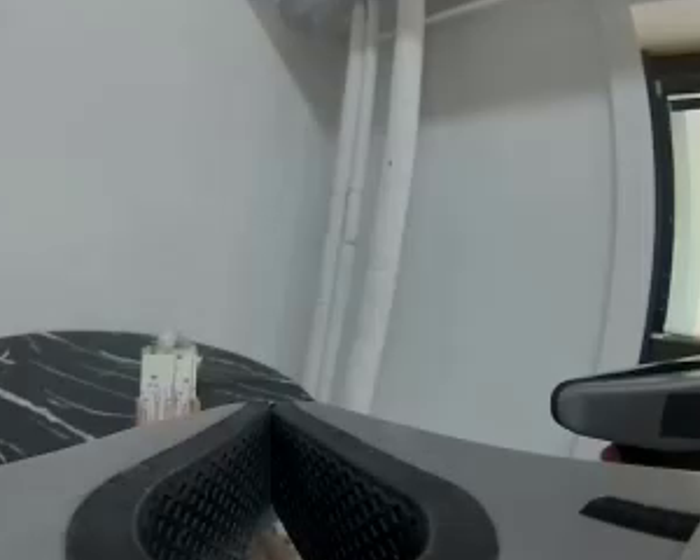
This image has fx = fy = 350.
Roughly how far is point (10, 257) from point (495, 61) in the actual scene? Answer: ~59.3 inches
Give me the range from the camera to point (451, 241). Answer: ~42.3 inches
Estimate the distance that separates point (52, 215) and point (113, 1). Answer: ~26.5 inches
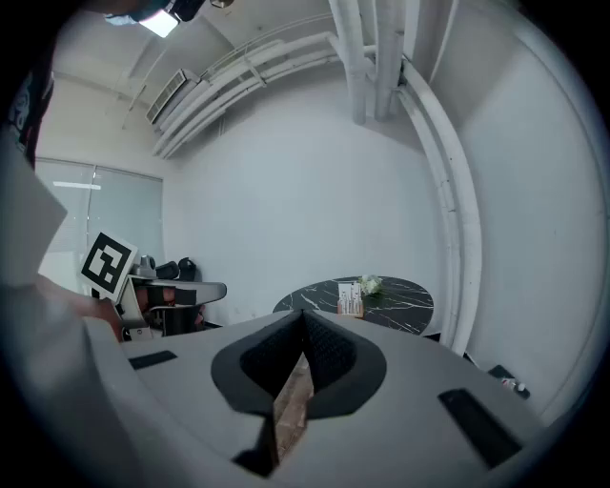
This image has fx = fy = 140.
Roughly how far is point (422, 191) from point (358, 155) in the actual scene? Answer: ~22.2 inches
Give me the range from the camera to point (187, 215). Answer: ~69.5 inches
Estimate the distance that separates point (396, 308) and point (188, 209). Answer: ~100.2 inches
